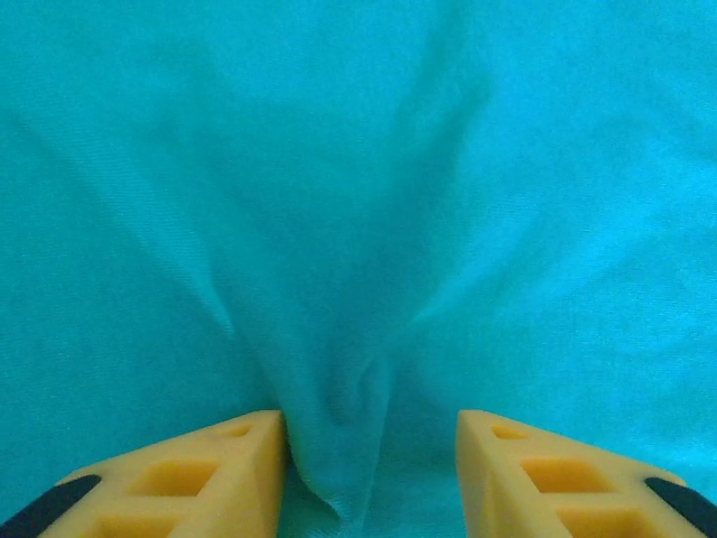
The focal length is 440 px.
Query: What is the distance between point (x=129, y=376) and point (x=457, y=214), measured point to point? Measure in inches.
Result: It's about 3.1 inches.
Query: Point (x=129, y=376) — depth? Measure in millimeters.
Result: Approximately 88 millimeters.
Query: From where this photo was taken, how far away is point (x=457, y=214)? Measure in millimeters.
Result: It's about 101 millimeters away.
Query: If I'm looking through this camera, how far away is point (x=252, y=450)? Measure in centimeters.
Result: 7.2 centimeters or so.
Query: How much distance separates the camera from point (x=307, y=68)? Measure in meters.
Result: Around 0.098 meters.
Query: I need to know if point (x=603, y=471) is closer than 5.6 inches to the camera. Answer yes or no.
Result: Yes
